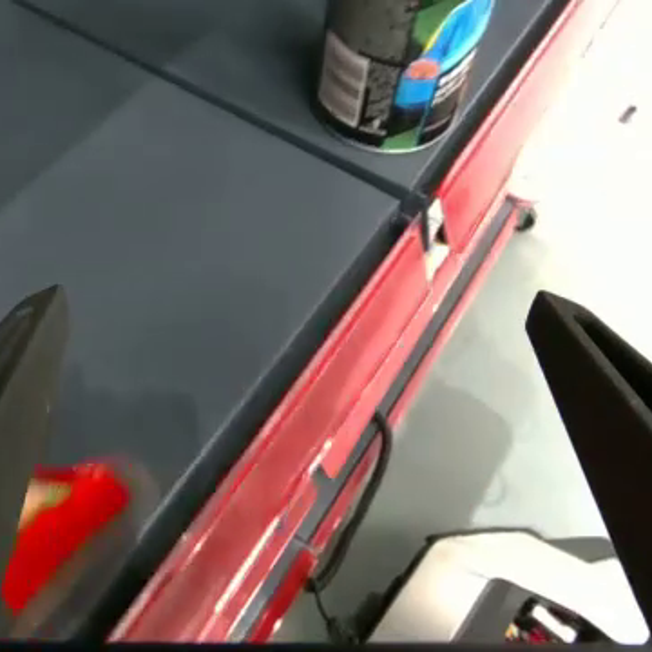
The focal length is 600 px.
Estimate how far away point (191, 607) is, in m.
0.20
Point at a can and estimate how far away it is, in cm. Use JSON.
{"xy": [397, 42], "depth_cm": 21.8}
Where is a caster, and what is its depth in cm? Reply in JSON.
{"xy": [526, 220], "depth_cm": 140.1}
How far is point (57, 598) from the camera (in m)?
0.18
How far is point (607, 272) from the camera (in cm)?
135.0
